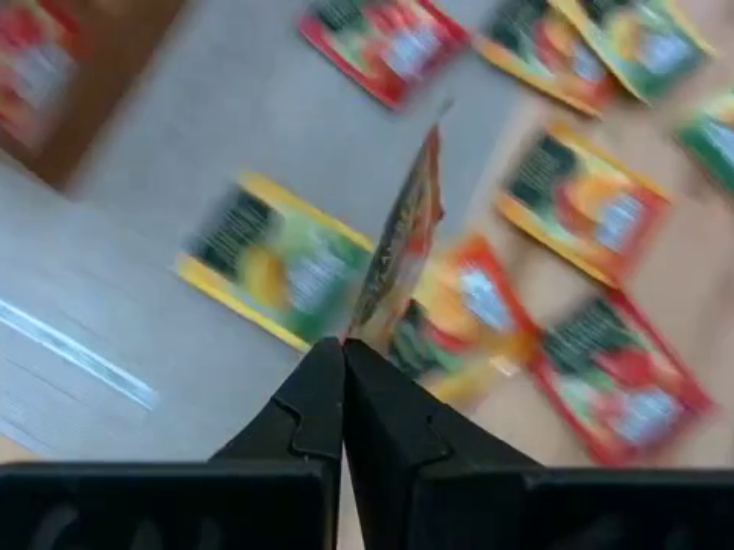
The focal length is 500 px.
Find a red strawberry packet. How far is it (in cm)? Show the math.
Location: (624, 391)
Endpoints: (567, 316), (664, 444)
Span in the image = sqrt((664 - 567)**2 + (444 - 316)**2) = 161 px
True span ~ 7.5 cm
Depth = focal length * true span / span in the image = 500 * 7.5 / 161 = 23.3 cm
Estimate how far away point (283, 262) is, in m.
0.248
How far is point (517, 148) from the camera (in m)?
0.263
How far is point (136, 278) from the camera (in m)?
0.246
